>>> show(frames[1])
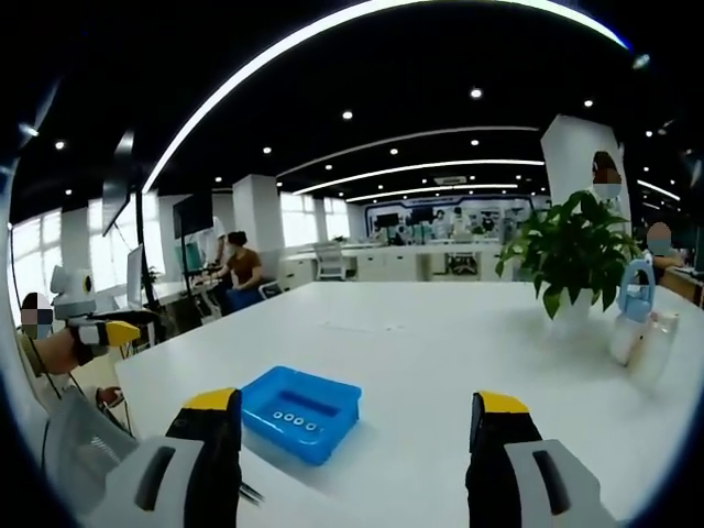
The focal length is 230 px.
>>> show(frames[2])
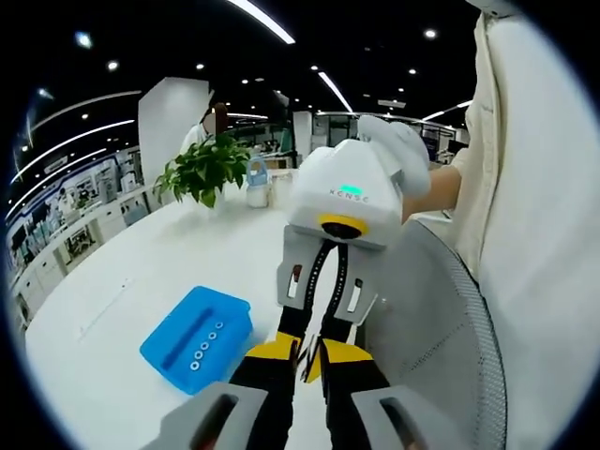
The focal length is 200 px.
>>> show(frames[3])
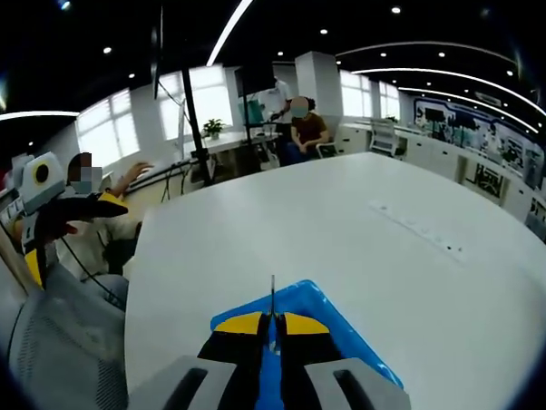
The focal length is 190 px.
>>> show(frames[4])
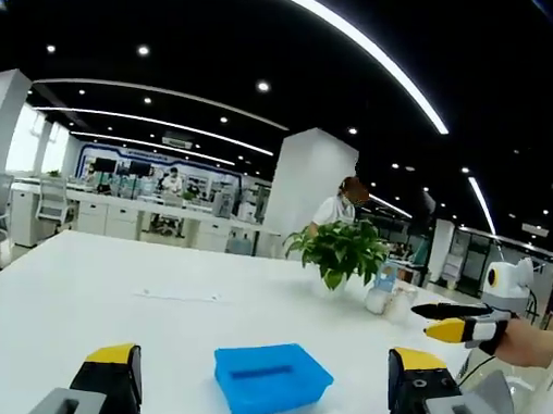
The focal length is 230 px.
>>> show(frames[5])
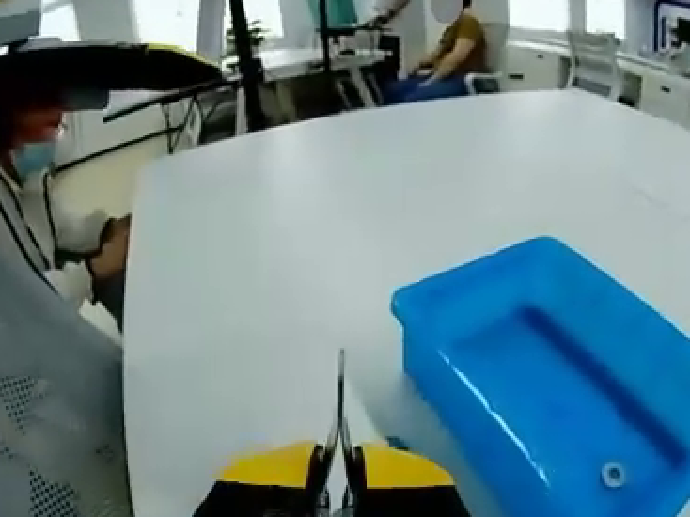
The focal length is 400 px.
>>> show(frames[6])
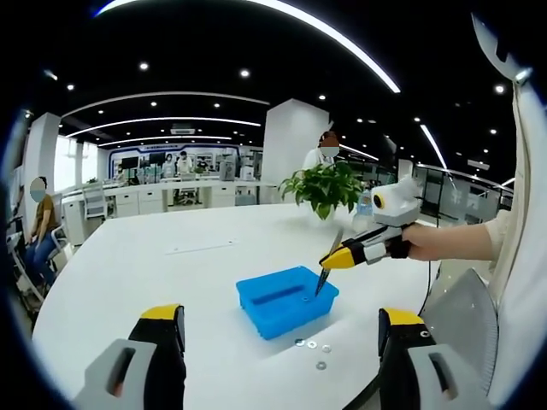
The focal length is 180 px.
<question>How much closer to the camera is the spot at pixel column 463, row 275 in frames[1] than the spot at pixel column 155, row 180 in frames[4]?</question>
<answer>2.8 feet</answer>
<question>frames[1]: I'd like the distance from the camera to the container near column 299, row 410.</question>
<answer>1.0 feet</answer>
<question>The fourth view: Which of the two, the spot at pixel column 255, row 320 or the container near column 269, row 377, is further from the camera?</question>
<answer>The spot at pixel column 255, row 320</answer>
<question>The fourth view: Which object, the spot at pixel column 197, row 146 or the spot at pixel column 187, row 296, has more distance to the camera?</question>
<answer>The spot at pixel column 197, row 146</answer>
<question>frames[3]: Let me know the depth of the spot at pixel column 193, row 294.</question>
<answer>0.8 feet</answer>
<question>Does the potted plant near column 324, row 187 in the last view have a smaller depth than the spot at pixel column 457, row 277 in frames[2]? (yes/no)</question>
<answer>No</answer>
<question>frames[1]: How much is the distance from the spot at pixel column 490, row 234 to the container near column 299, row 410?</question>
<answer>18.3 feet</answer>
